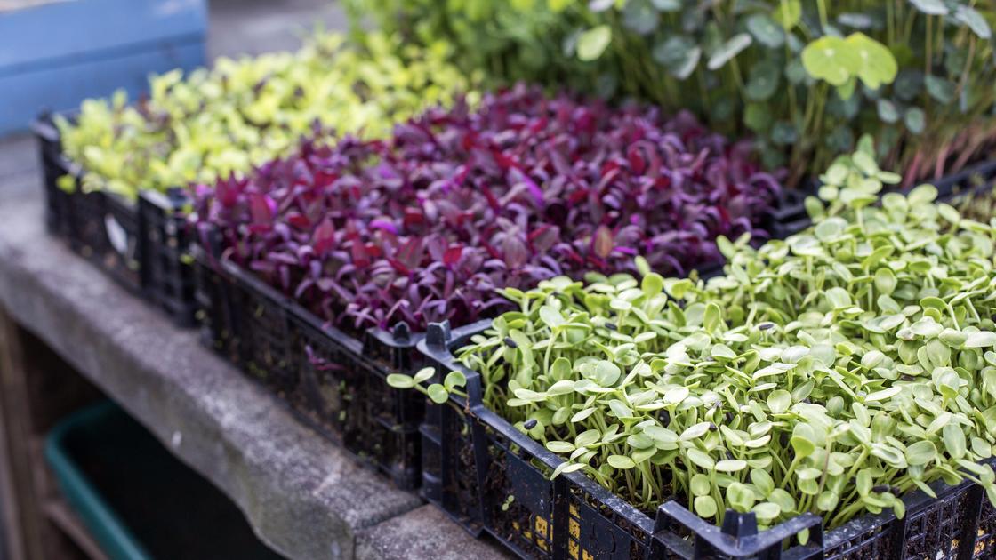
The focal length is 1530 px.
Next: depth of the spot at pixel [100, 181] minus depth of the black plastic crate at [316, 365]. Give it in inches.
=> 9.0 inches
From this vantage point, how far off is the small green sprout on ledge at [432, 388]? Give it in inches.
=> 33.8 inches
Could you tell me how far apart the small green sprout on ledge at [432, 388] and the spot at pixel [100, 181] really are? Give it in inches.
=> 18.2 inches
Report the depth value at the spot at pixel [327, 361]. Give it in inches.
=> 38.4 inches
